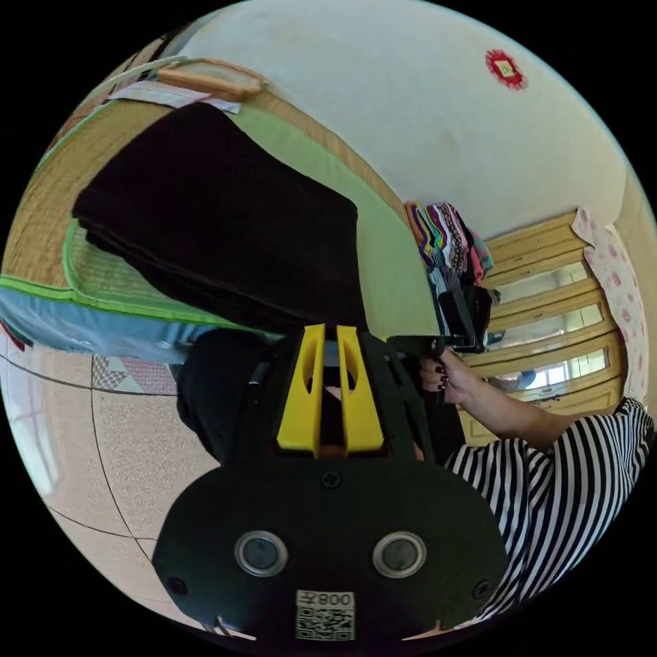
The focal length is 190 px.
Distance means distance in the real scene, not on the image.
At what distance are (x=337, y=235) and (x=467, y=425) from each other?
2072 mm

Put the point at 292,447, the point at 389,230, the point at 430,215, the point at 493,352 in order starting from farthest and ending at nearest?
the point at 493,352
the point at 430,215
the point at 389,230
the point at 292,447

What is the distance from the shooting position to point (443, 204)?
95.9 centimetres

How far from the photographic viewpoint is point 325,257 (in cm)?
30.2

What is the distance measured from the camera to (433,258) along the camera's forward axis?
1.080m

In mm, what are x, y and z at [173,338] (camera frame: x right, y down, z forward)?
(-203, 4, 201)

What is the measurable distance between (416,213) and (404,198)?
0.526ft

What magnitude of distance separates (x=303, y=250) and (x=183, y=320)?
0.187m

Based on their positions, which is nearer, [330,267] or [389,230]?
[330,267]

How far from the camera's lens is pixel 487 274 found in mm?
1400

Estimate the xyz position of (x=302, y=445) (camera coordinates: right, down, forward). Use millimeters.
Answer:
(-10, 39, 62)

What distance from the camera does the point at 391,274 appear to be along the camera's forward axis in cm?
63.6

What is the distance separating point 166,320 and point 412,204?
1467 millimetres

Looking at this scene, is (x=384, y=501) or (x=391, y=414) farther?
(x=391, y=414)

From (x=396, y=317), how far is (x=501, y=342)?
160.2cm

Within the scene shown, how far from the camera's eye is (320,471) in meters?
0.049

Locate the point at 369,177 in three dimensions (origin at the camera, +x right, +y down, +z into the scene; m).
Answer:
(0.194, -0.786, 0.765)

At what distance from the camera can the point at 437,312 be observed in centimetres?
98.6

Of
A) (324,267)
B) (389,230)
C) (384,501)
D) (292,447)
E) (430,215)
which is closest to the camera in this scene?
(384,501)

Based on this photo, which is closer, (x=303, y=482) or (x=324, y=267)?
(x=303, y=482)

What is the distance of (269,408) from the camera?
7.3 centimetres

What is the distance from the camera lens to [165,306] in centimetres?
16.4

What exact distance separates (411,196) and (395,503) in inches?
61.32
